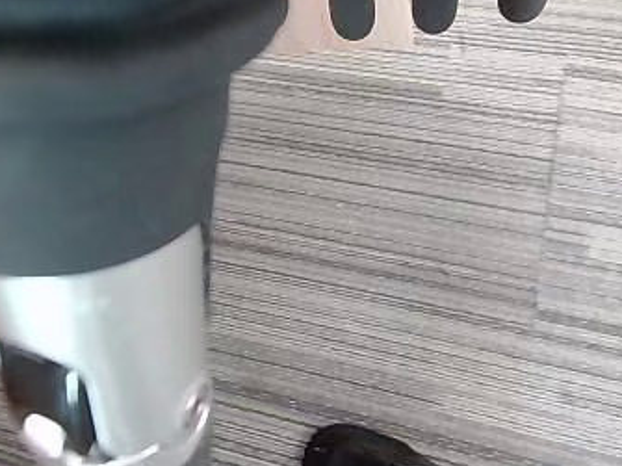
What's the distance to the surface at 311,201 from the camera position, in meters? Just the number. 0.644
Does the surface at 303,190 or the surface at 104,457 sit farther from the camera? surface at 303,190
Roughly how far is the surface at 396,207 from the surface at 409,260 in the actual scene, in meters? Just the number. 0.060
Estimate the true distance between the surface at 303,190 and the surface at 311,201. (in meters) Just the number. 0.016
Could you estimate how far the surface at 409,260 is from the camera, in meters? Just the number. 0.610
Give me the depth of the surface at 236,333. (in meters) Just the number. 0.620
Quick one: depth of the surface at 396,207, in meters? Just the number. 0.626
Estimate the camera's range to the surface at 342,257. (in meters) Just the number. 0.622
